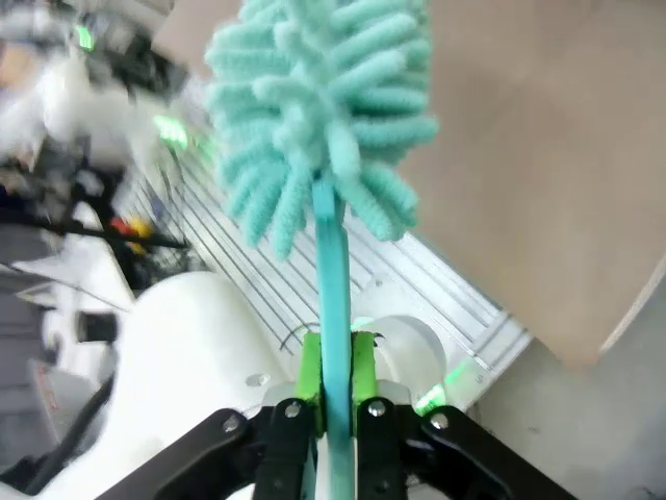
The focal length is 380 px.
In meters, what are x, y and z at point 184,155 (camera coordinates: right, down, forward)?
(-0.373, -0.252, 0.869)

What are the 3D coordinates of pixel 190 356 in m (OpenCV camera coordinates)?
(-0.093, 0.065, 0.227)

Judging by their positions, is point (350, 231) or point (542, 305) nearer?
point (542, 305)

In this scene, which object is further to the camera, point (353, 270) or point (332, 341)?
point (353, 270)

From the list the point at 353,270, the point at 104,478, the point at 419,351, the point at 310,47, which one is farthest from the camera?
the point at 353,270

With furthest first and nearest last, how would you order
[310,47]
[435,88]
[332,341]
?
[435,88] → [332,341] → [310,47]

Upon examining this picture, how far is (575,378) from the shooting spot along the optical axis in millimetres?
937

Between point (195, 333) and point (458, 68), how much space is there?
41.3 centimetres

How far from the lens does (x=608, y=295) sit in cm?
30.9

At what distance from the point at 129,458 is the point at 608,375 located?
3.956 ft

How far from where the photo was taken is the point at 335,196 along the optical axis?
11.0 cm

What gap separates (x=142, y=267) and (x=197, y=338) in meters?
0.77

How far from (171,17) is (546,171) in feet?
3.17

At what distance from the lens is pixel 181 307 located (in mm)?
246

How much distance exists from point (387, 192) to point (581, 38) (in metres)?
0.43

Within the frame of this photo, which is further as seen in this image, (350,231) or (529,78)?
(350,231)

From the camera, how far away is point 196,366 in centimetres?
22.4

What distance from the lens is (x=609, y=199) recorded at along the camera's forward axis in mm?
313

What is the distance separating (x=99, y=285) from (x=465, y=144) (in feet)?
3.00

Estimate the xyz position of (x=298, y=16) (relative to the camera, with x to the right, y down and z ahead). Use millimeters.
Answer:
(-10, -69, 93)

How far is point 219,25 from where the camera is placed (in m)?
0.67

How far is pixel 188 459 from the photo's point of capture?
3.18 inches

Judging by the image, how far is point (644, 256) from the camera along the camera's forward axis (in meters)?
0.29
